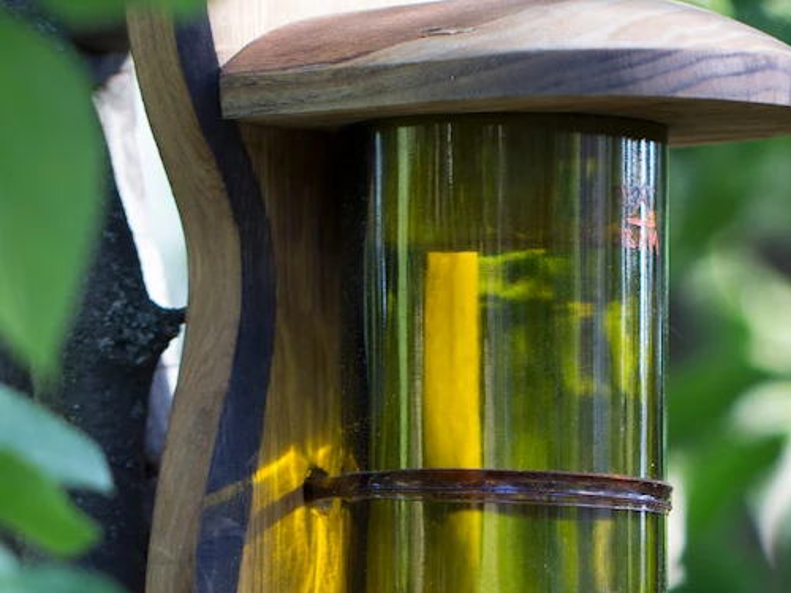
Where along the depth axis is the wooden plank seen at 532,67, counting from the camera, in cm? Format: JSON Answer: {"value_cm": 81.0}
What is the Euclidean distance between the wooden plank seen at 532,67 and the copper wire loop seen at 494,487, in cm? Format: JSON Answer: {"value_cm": 10.8}
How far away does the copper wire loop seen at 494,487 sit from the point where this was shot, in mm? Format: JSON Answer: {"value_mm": 860}
